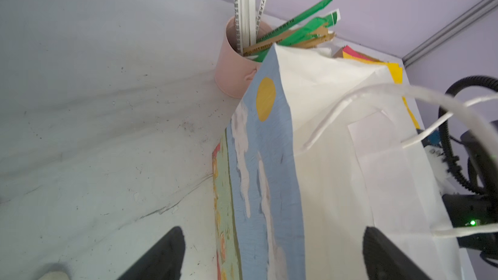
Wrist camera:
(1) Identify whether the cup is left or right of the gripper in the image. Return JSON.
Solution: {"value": "left"}
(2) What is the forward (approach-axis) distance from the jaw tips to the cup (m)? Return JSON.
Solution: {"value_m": 0.283}
